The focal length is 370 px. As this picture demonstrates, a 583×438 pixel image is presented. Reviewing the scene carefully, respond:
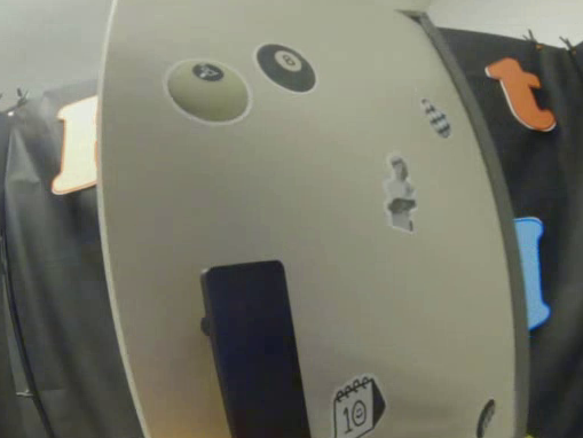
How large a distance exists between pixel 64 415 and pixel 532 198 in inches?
51.38

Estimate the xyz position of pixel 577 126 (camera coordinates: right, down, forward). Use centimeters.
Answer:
(78.5, -36.5, 80.4)

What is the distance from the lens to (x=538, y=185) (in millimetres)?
794

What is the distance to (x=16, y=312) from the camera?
0.717 meters

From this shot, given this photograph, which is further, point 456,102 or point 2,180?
point 2,180

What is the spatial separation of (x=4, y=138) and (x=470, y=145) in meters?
1.142

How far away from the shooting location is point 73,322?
0.743m

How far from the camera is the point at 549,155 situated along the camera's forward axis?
2.638ft

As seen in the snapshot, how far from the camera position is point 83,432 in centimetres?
67.1

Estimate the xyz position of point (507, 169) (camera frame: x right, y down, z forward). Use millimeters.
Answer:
(518, -170, 808)

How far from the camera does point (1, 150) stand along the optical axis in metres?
0.826

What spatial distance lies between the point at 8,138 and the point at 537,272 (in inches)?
58.24

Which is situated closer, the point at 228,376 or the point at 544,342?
the point at 228,376

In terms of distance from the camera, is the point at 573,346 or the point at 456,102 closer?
the point at 456,102

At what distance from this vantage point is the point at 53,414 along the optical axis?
0.669m

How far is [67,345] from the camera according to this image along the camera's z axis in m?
0.727

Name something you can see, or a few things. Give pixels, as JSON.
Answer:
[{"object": "pale grey cabinet door", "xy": [294, 221]}]

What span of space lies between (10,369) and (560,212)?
56.73 inches
